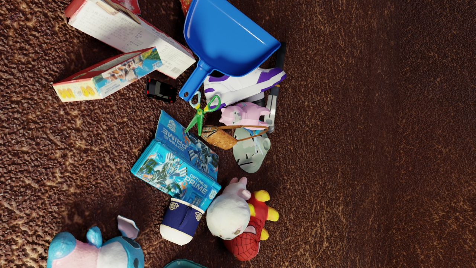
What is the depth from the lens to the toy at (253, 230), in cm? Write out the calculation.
Edges: (268, 193), (233, 254)
Actual span across the view ≈ 20.8 cm
Span in the image = √((268 - 233)² + (254 - 193)²) = 70 px
Focal length ≈ 340 px
Depth = focal length × actual span / span in the image = 340 × 20.8 / 70 = 101.0 cm
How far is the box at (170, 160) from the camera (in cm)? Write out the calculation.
Edges: (148, 145), (221, 187)
Actual span across the view ≈ 20.5 cm
Span in the image = √((221 - 148)² + (187 - 145)²) = 84 px
Depth = focal length × actual span / span in the image = 340 × 20.5 / 84 = 83.0 cm
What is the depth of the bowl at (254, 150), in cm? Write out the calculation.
Edges: (251, 130), (251, 173)
Actual span across the view ≈ 13.4 cm
Span in the image = 173 - 130 = 43 px
Depth = focal length × actual span / span in the image = 340 × 13.4 / 43 = 106.0 cm
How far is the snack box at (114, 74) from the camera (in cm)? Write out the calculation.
Edges: (60, 99), (158, 53)
Actual span across the view ≈ 19.6 cm
Span in the image = √((158 - 60)² + (99 - 53)²) = 108 px
Depth = focal length × actual span / span in the image = 340 × 19.6 / 108 = 61.7 cm
